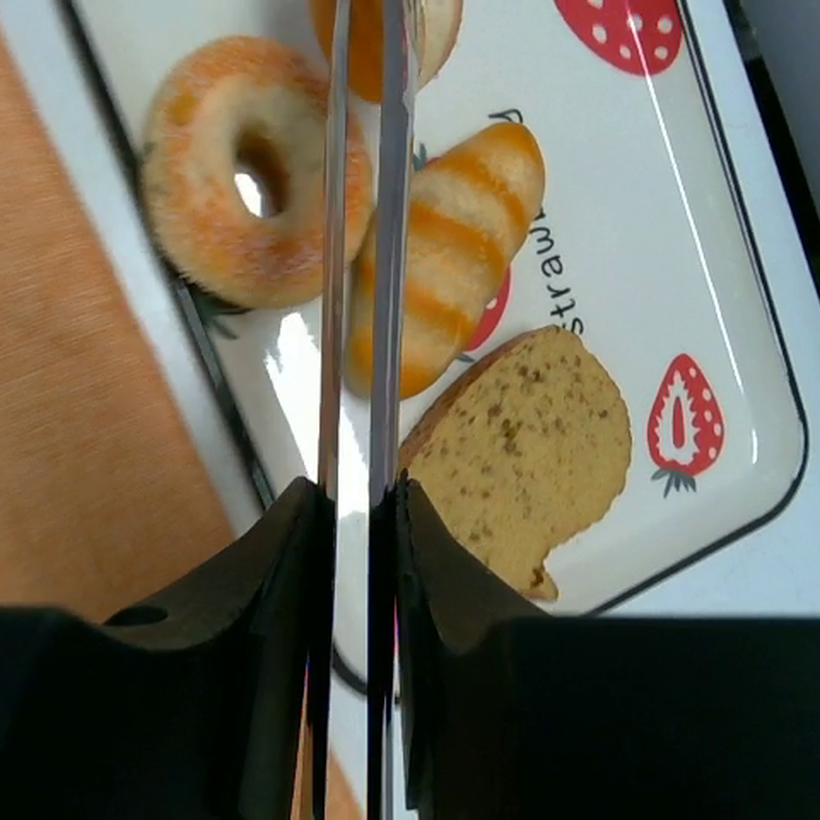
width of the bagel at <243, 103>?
0.06 metres

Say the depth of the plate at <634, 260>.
0.32 metres

